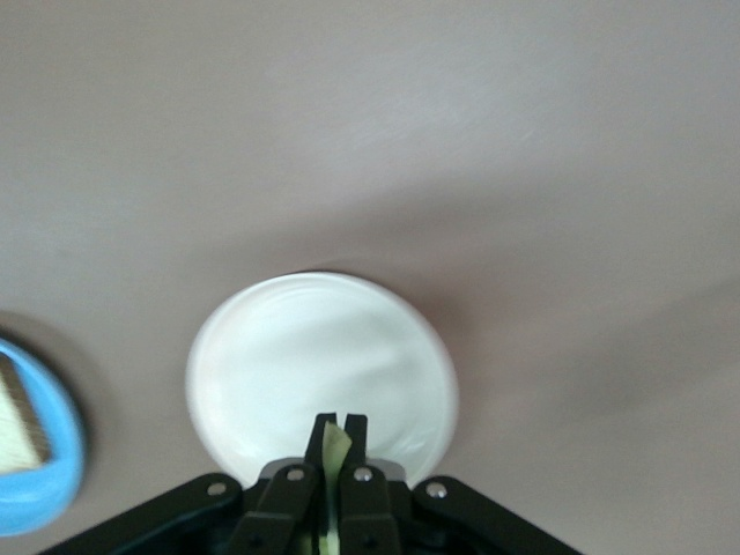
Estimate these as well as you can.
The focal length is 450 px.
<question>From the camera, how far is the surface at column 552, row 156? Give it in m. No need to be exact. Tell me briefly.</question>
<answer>The surface at column 552, row 156 has a depth from the camera of 0.30m.</answer>
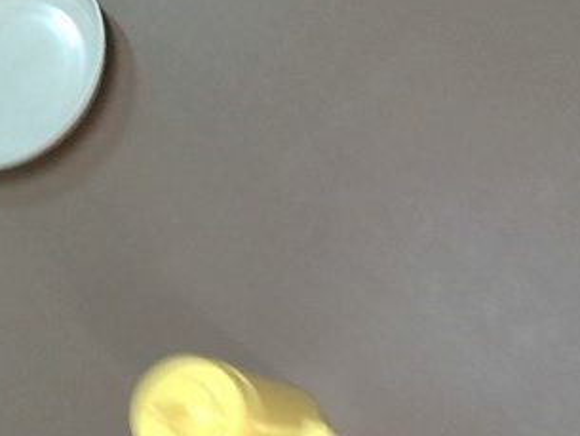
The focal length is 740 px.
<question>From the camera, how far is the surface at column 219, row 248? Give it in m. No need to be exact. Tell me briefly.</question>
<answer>The surface at column 219, row 248 has a depth from the camera of 0.59m.</answer>
